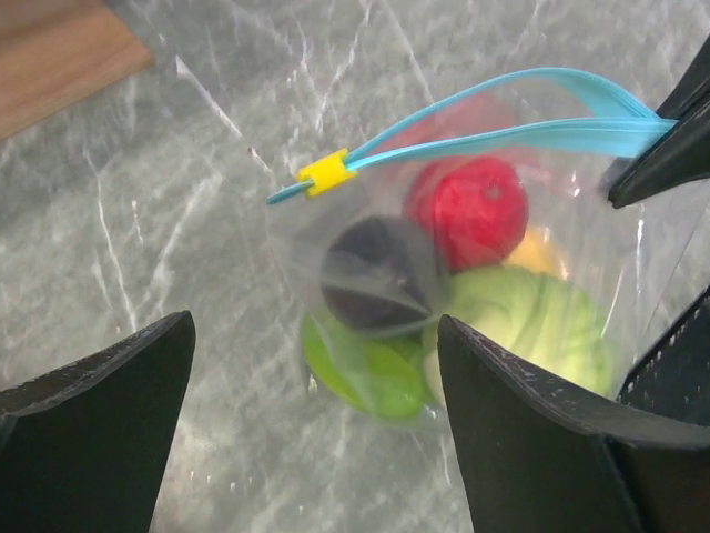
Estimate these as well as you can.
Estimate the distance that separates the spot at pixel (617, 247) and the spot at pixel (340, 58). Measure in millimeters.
Approx. 297 mm

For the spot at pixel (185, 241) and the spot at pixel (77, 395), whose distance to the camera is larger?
The spot at pixel (185, 241)

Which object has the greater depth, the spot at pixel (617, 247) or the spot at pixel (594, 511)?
The spot at pixel (617, 247)

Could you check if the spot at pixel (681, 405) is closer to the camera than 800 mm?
Yes

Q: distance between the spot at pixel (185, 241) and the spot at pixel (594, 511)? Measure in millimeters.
Approx. 324 mm

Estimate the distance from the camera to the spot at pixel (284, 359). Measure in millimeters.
Approx. 325 mm

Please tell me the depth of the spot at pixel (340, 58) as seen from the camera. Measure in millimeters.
Approx. 442 mm

